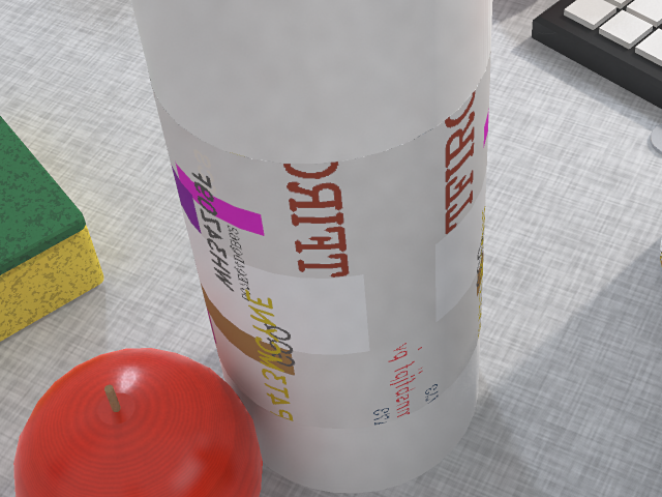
depth of the spot at pixel (112, 431) (m): 0.337
estimated depth of the spot at pixel (71, 270) (m): 0.446
measured distance the spot at pixel (88, 341) to the spot at pixel (421, 220) (m): 0.185
the spot at pixel (88, 341) rearward offset from the spot at pixel (421, 220) (m): 0.141
the spot at pixel (382, 297) camera range (m): 0.319
range to the spot at pixel (199, 207) (m): 0.312
